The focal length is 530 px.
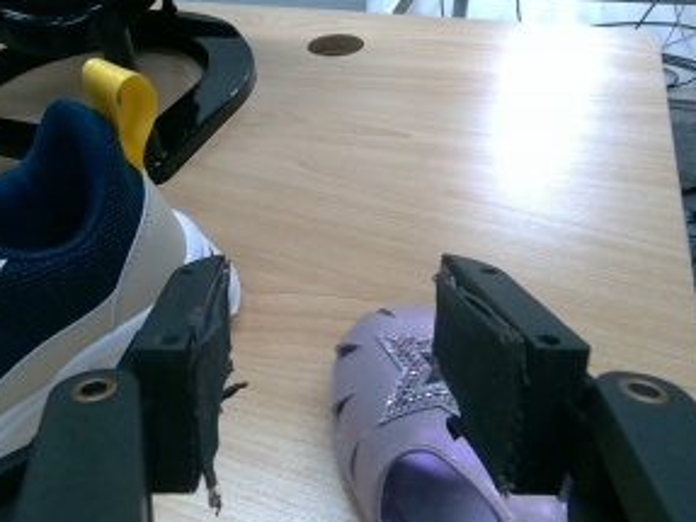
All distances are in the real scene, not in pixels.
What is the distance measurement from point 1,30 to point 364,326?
0.804 feet

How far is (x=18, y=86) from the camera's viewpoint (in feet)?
1.39

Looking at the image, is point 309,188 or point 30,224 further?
point 309,188

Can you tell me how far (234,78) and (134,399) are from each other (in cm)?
37.1

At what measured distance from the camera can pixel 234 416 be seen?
0.20 metres

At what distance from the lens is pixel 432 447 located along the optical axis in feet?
0.48

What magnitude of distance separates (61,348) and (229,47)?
33.8 centimetres

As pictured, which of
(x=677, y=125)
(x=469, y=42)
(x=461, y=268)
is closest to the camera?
(x=461, y=268)

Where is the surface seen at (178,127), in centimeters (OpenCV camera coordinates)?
(-11.4, -9.0, 34.4)

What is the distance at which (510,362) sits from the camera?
0.251ft

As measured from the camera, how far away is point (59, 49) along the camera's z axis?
25.5cm

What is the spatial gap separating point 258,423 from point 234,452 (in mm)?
15

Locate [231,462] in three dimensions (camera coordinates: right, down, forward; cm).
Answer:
(-4.3, 7.4, 19.0)

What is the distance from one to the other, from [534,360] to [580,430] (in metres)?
0.01

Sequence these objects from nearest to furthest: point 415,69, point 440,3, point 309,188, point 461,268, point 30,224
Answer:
point 461,268
point 30,224
point 309,188
point 415,69
point 440,3

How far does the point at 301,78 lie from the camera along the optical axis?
1.372 feet

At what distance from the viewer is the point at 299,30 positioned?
1.606 feet

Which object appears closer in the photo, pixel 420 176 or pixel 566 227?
pixel 566 227

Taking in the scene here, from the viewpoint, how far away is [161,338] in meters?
0.07

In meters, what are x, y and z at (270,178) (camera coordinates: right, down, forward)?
(-0.048, -0.051, 0.321)

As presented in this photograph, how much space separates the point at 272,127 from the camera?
14.33 inches

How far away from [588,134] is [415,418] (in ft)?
0.88
